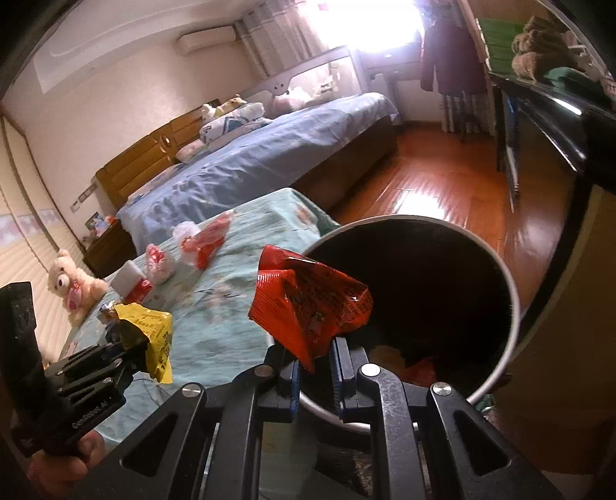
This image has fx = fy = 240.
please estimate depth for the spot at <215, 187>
0.699 meters
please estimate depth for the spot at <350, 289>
0.109 meters
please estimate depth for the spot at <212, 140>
1.637 meters
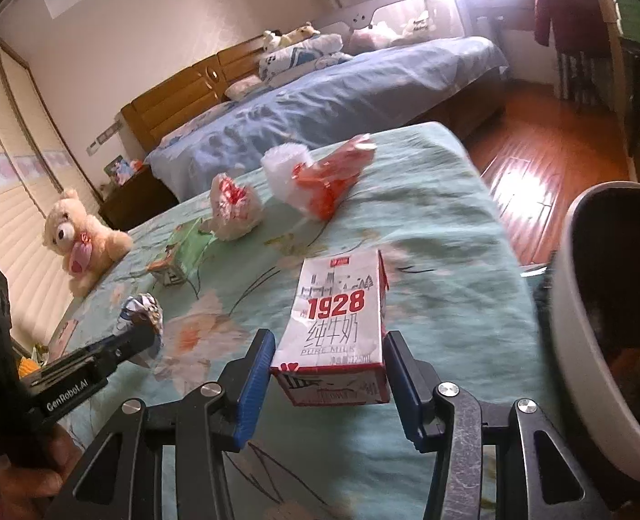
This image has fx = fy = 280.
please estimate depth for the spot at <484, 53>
0.944 meters
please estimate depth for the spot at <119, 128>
1.763 meters
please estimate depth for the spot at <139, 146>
1.929 meters
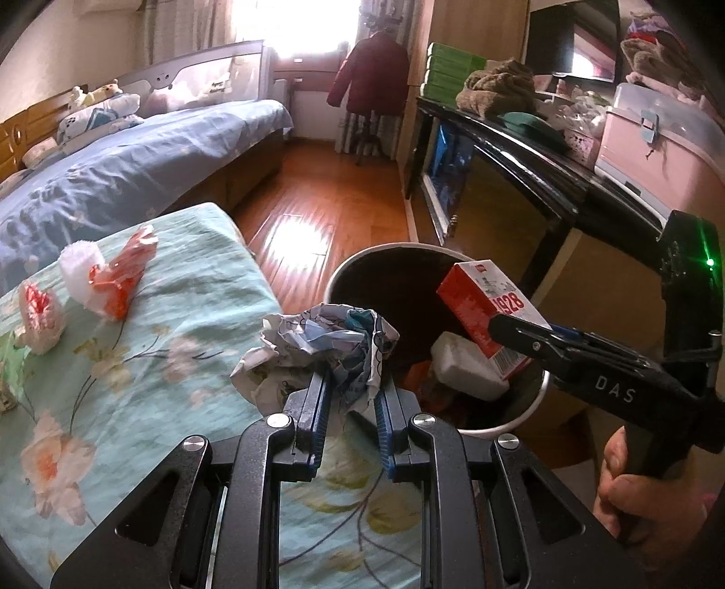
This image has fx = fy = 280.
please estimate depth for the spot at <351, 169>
1.924 meters
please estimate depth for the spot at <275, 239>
1.156 meters
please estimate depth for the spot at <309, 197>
1.490 meters
